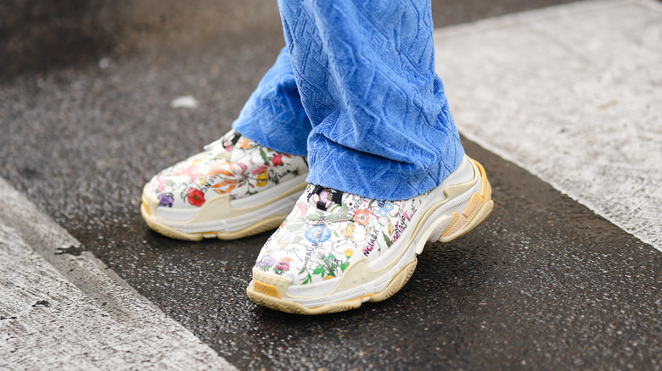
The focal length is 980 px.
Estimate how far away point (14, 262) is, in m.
1.026
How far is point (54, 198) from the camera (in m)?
1.181
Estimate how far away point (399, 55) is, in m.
0.890
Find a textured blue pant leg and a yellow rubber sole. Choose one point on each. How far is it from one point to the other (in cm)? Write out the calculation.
Textured blue pant leg: pixel (276, 111), depth: about 102.9 cm
Yellow rubber sole: pixel (401, 277), depth: about 92.6 cm
Difference in the image plane: about 20.7 cm
Depth difference = 102.9 - 92.6 = 10.3 cm
Straight-line distance = sqrt(difference in the image plane^2 + depth difference^2) = sqrt(20.7^2 + 10.3^2) = 23.1 cm
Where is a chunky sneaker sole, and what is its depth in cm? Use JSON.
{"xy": [398, 258], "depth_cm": 92.6}
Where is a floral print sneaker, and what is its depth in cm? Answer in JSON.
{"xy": [361, 242], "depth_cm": 90.7}
